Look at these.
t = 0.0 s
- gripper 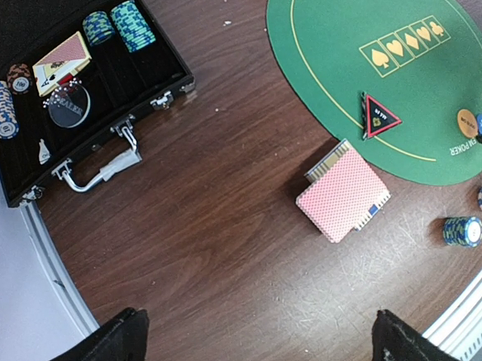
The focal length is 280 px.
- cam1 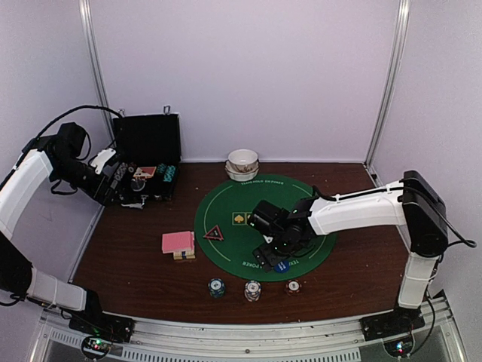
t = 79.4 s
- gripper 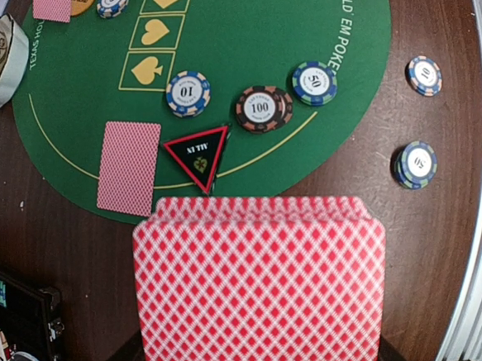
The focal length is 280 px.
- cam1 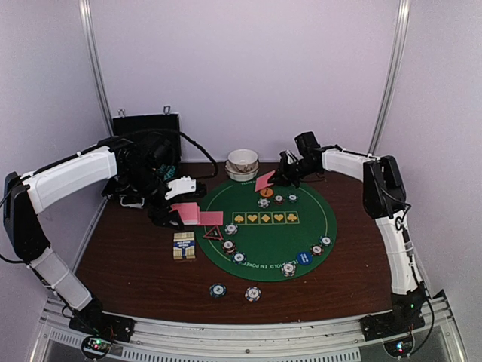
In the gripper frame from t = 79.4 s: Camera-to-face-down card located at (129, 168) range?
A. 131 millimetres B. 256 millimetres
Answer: B
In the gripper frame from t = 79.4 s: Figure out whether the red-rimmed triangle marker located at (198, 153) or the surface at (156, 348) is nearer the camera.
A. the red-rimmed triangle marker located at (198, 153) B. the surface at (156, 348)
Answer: B
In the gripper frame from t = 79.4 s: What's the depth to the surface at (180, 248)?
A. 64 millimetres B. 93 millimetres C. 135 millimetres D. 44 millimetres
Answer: A
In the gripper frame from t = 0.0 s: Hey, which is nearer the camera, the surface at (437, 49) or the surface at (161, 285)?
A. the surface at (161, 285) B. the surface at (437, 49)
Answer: A
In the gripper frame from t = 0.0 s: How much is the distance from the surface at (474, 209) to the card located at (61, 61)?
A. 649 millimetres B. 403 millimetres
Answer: A
